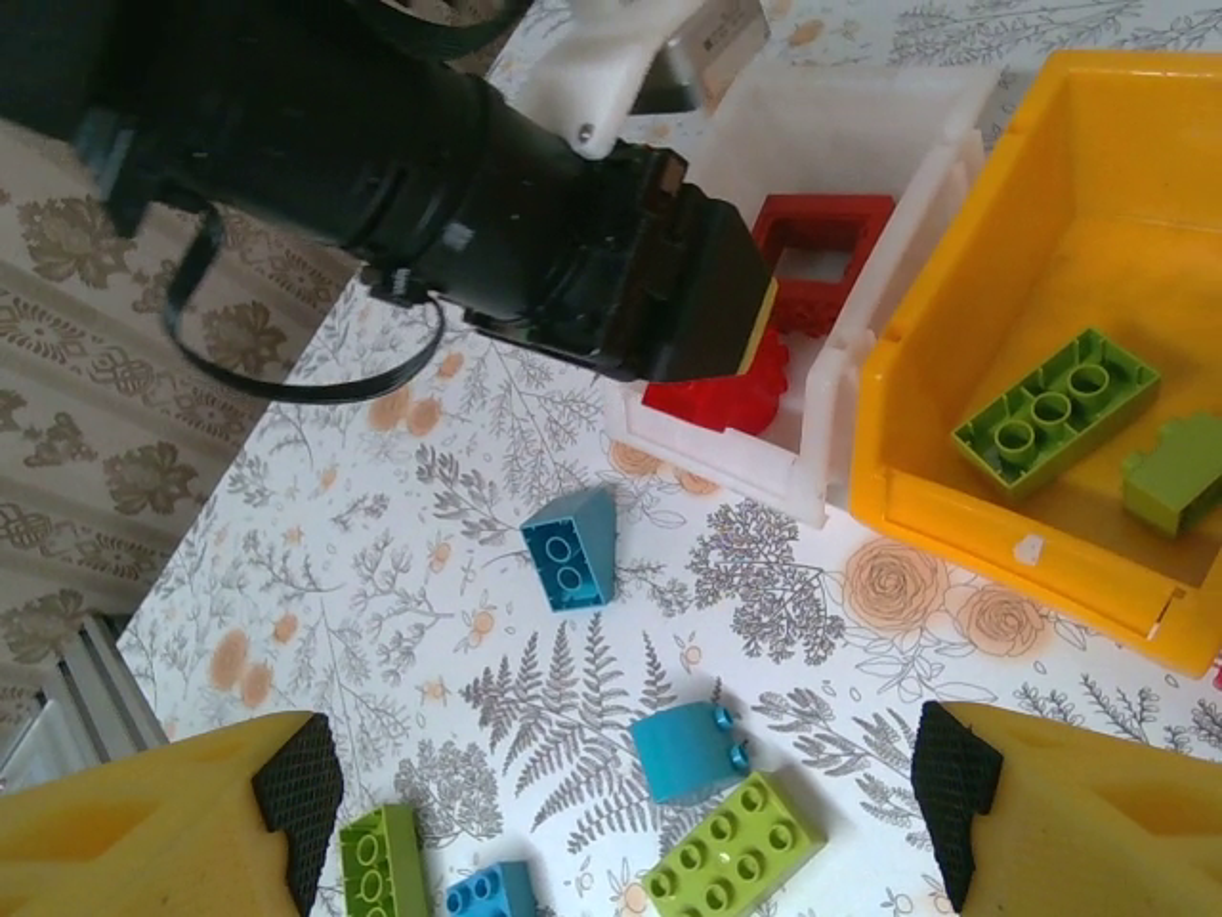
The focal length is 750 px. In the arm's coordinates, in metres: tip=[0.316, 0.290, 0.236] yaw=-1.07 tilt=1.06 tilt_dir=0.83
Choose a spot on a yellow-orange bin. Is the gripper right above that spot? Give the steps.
Yellow-orange bin: at (1089, 228)
Where the gripper would land: (941, 829)
Offset right in the image ≈ 0.112 m
Offset up in the image ≈ 0.221 m
Image right, in the arm's axes = (cos(yaw), sin(yaw)) = (cos(-1.07), sin(-1.07)) = (0.480, -0.877)
Image up, in the arm's axes = (-sin(yaw), cos(yaw)) = (0.877, 0.480)
Move = offset right × image right + offset up × image up = 0.112 × (0.480, -0.877) + 0.221 × (0.877, 0.480) = (0.248, 0.008) m
New position = tip + move = (0.316, 0.290) + (0.248, 0.008) = (0.564, 0.298) m
Length of the move = √(0.248² + 0.008²) = 0.248 m
Lined up (within 0.02 m)? 0.248 ≥ 0.02, so no
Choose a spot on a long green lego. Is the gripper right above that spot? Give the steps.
Long green lego: at (1093, 386)
Where the gripper would land: (941, 829)
Offset right in the image ≈ 0.089 m
Offset up in the image ≈ 0.143 m
Image right, in the arm's axes = (cos(yaw), sin(yaw)) = (cos(-1.07), sin(-1.07)) = (0.480, -0.877)
Image up, in the arm's axes = (-sin(yaw), cos(yaw)) = (0.877, 0.480)
Move = offset right × image right + offset up × image up = 0.089 × (0.480, -0.877) + 0.143 × (0.877, 0.480) = (0.168, -0.009) m
New position = tip + move = (0.316, 0.290) + (0.168, -0.009) = (0.484, 0.281) m
Length of the move = √(0.168² + (-0.009)²) = 0.168 m
Lined up (within 0.02 m)? 0.168 ≥ 0.02, so no
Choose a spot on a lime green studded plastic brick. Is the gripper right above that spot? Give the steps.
Lime green studded plastic brick: at (1173, 482)
Where the gripper would land: (941, 829)
Offset right in the image ≈ 0.097 m
Offset up in the image ≈ 0.092 m
Image right, in the arm's axes = (cos(yaw), sin(yaw)) = (cos(-1.07), sin(-1.07)) = (0.480, -0.877)
Image up, in the arm's axes = (-sin(yaw), cos(yaw)) = (0.877, 0.480)
Move = offset right × image right + offset up × image up = 0.097 × (0.480, -0.877) + 0.092 × (0.877, 0.480) = (0.127, -0.041) m
New position = tip + move = (0.316, 0.290) + (0.127, -0.041) = (0.443, 0.249) m
Length of the move = √(0.127² + (-0.041)²) = 0.133 m
Lined up (within 0.02 m)? 0.133 ≥ 0.02, so no
